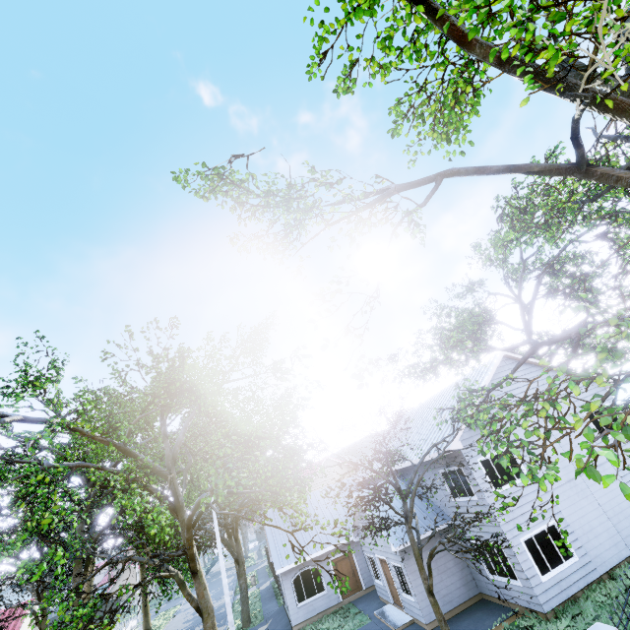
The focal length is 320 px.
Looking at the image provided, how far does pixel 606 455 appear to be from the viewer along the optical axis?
8.75ft

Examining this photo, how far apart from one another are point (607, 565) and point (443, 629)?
306 inches

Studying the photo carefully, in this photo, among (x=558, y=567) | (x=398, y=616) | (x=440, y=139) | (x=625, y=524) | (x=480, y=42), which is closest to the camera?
(x=480, y=42)

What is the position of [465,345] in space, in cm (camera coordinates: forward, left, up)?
(1005, -479, -96)

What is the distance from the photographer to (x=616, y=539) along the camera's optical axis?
1295cm

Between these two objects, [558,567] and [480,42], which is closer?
[480,42]

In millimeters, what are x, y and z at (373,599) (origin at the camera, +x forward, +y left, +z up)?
(18703, -3478, -16920)

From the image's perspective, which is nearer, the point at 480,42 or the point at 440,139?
the point at 480,42

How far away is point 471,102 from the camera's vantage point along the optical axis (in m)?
7.26

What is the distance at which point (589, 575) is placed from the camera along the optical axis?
12086mm

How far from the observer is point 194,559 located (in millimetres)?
11367

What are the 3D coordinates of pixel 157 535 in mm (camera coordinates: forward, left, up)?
(8289, 4132, -5789)

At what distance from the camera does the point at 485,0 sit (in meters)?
4.82

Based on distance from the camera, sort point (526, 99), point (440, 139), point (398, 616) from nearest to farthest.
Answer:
point (526, 99), point (440, 139), point (398, 616)

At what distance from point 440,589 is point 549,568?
4.76m

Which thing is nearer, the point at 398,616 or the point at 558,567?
the point at 558,567

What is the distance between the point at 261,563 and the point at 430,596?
50356 mm

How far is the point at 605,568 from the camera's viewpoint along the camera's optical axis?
12.3 meters

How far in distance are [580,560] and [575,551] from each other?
29 cm

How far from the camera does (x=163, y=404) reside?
461 inches

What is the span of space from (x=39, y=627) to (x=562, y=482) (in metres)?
37.8

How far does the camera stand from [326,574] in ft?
66.4

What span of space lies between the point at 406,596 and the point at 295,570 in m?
8.21
